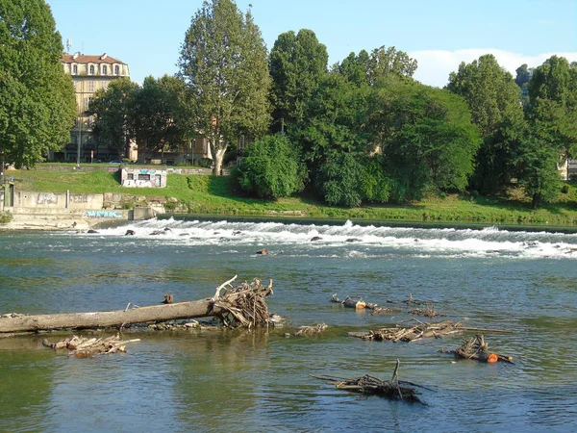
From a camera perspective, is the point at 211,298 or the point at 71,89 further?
the point at 71,89

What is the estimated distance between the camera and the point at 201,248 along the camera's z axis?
4003 centimetres

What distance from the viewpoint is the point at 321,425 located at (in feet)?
38.7

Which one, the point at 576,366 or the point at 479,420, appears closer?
the point at 479,420

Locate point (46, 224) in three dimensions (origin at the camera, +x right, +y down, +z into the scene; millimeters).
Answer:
(-16590, 561, 50656)

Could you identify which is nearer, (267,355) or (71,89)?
(267,355)

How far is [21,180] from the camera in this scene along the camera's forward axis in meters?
59.9

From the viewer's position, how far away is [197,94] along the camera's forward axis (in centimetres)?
7031

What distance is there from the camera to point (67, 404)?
41.3 ft

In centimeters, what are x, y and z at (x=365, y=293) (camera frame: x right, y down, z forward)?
(264, 264, 2519)

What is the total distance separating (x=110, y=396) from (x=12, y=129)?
151 feet

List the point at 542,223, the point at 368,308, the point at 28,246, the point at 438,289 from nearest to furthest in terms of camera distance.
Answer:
the point at 368,308
the point at 438,289
the point at 28,246
the point at 542,223

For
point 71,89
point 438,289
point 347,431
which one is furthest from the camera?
point 71,89

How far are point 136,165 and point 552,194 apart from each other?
38789 mm

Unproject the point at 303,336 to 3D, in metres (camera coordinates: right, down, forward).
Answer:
(0.37, 2.93, 18.09)

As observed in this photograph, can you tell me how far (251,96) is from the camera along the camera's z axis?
233 feet

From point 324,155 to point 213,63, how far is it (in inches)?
532

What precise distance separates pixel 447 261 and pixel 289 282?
1103 centimetres

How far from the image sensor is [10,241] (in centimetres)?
4128

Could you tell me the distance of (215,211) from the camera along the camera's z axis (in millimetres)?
66938

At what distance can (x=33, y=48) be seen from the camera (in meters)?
56.8

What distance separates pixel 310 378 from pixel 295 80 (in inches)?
2609

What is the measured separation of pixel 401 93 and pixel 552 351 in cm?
5432
